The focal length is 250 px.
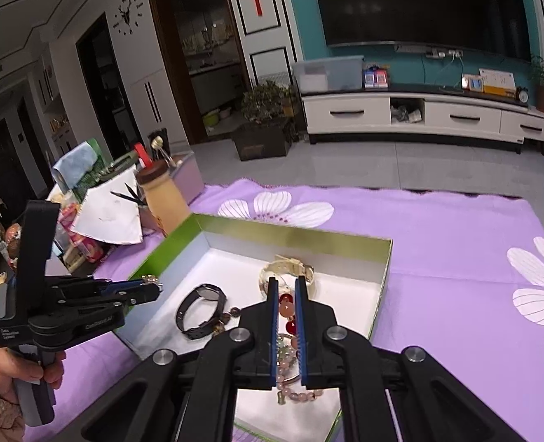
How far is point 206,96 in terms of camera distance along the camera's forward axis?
2.889 meters

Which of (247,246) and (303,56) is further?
(303,56)

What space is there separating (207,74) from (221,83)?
0.989ft

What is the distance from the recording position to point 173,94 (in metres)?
2.296

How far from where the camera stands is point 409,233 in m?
0.326

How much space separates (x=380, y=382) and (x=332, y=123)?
1801 millimetres

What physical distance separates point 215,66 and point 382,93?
2580mm

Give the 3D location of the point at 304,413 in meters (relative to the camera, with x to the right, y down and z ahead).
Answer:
(0.026, 0.173, 0.179)

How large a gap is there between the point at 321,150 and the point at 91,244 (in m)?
1.570

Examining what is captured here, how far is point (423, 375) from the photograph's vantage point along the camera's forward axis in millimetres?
54

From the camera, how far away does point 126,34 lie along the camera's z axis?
6.313ft

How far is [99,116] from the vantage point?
2.943 metres

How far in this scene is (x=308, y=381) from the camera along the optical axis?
0.066m

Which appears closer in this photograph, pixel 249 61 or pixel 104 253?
pixel 104 253

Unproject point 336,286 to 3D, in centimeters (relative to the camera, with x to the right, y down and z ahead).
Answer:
(7.6, 7.9, 28.8)

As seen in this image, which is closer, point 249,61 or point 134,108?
point 249,61

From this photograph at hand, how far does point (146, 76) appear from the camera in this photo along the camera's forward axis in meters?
2.241

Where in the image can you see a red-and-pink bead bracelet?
[288, 307]
